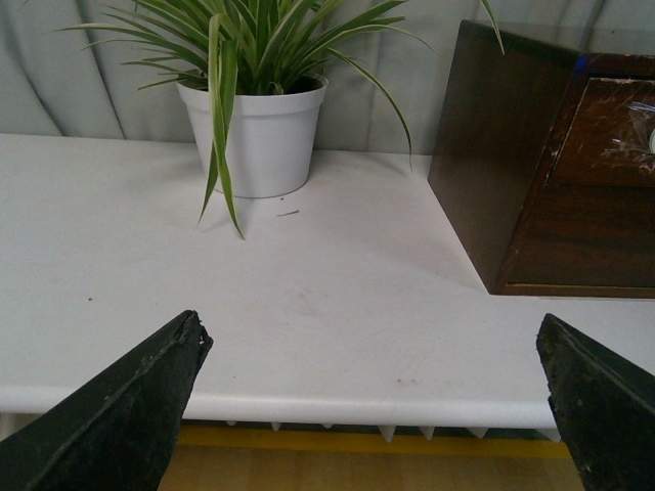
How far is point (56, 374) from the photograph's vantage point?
0.961 ft

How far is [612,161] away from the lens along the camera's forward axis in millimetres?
317

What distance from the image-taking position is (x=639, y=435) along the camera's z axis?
71mm

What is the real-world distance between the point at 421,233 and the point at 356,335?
18.7 centimetres

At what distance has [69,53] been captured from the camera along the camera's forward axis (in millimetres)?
590

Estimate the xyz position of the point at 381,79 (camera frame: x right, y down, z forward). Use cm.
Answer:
(8.1, -25.5, 60.4)

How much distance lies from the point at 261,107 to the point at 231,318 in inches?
9.20

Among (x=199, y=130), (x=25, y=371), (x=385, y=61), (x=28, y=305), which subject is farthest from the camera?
(x=385, y=61)

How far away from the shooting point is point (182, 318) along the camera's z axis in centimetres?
9.2

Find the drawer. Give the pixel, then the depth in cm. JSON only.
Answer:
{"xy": [614, 134], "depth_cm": 30.5}

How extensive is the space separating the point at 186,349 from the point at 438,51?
1.986 ft

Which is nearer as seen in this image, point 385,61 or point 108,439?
point 108,439

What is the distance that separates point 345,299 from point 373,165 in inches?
12.71

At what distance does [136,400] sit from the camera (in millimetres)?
72

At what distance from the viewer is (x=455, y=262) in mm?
432

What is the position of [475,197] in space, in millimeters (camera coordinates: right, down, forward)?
(158, -57, 434)

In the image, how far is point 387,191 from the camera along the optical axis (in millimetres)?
568

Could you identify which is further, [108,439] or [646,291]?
[646,291]
